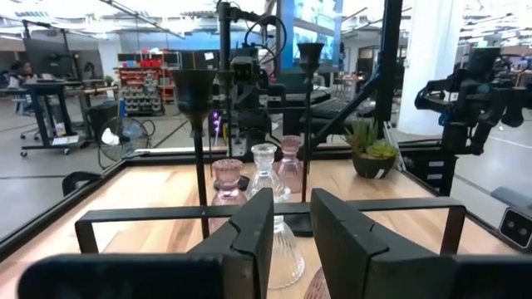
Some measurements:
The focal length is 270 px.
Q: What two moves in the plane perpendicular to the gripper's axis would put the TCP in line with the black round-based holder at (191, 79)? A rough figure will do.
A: Left 6 cm, then up 4 cm
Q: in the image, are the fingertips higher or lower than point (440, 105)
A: Lower
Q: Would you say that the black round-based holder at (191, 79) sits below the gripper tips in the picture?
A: No
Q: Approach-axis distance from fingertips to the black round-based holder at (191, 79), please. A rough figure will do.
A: 7 cm
